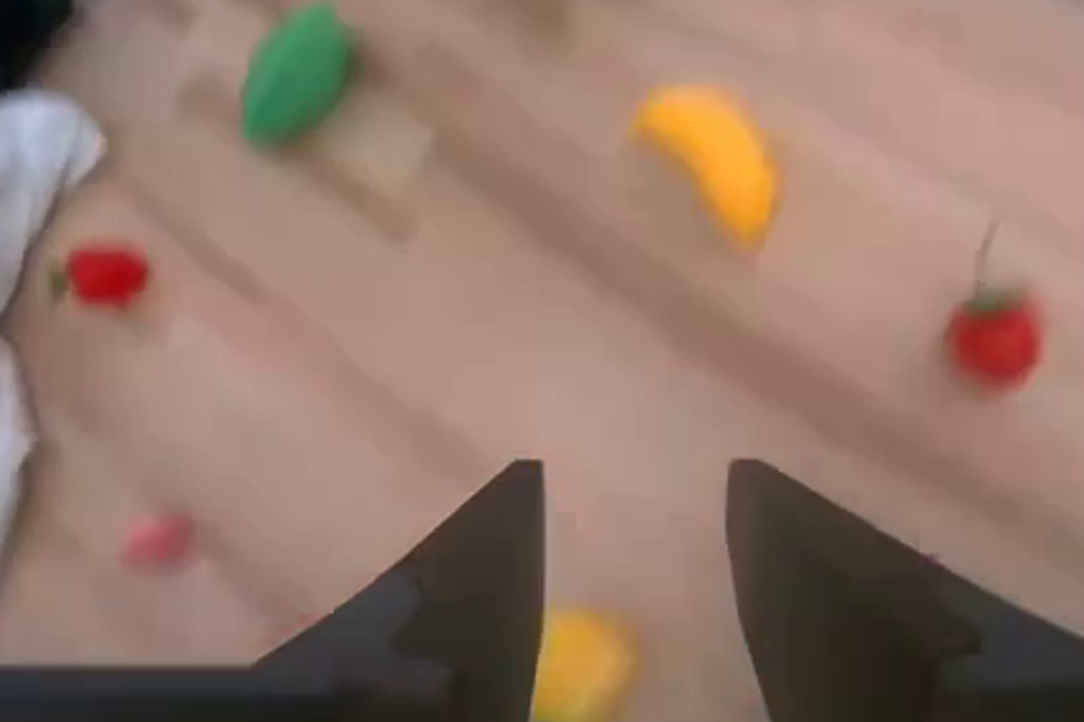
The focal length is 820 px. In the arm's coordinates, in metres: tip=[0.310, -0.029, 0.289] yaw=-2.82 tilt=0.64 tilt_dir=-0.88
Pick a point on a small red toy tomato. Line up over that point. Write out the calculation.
Small red toy tomato: pixel (994, 339)
Going straight down, the gripper lands at: (754, 524)
Offset right in the image ~ 0.108 m
Offset up in the image ~ 0.079 m
Image right, in the arm's axes = (cos(yaw), sin(yaw)) = (cos(-2.82), sin(-2.82)) = (-0.949, -0.316)
Image up, in the arm's axes = (-sin(yaw), cos(yaw)) = (0.316, -0.949)
Move = offset right * image right + offset up * image up = 0.108 * (-0.949, -0.316) + 0.079 * (0.316, -0.949) = (-0.078, -0.109) m
New position = tip + move = (0.310, -0.029) + (-0.078, -0.109) = (0.232, -0.138) m
Length of the move = sqrt((-0.078)**2 + (-0.109)**2) = 0.134 m
Lined up to begin with (within 0.02 m)? 0.134 >= 0.02, so no
